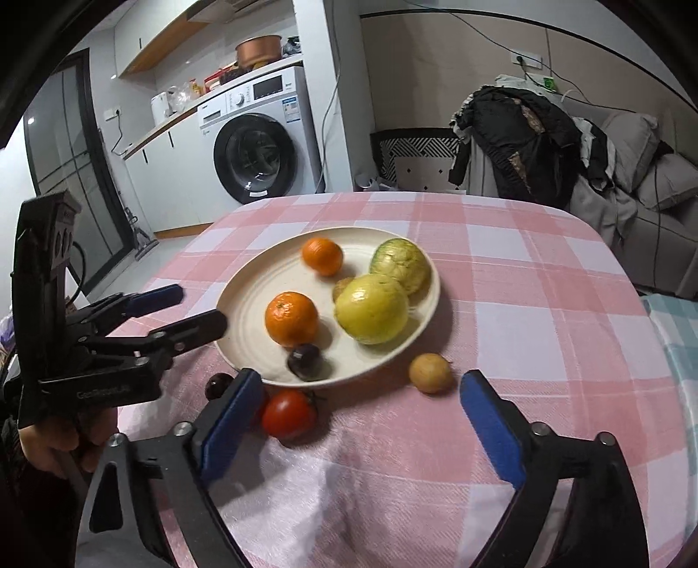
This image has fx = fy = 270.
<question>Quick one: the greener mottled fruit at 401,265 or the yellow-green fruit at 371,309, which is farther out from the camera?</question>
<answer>the greener mottled fruit</answer>
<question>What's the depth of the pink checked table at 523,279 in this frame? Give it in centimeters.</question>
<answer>23.0 centimeters</answer>
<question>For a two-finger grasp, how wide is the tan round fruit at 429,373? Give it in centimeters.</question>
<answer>2.7 centimeters</answer>
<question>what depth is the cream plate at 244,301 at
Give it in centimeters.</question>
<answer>24.9 centimeters</answer>
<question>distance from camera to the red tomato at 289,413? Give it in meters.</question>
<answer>0.139 meters</answer>
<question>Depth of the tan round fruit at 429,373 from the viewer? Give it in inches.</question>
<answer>6.0 inches</answer>
